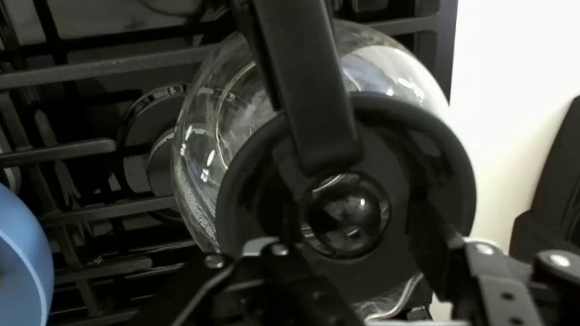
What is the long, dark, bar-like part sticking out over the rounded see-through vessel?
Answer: A handle
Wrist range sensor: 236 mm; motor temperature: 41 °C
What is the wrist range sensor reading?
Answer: The wrist range sensor reads 236 mm.
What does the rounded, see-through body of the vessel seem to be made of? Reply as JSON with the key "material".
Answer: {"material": "glass"}
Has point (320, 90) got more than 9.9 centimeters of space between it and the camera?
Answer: Yes.
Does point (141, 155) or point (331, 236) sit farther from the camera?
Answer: Point (141, 155).
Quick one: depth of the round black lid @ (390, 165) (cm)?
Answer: 16.8 centimeters.
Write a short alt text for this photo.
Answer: A robot gripper reaches over a clear glass vessel with a black lid and handle, sitting on a stove with dark grates.
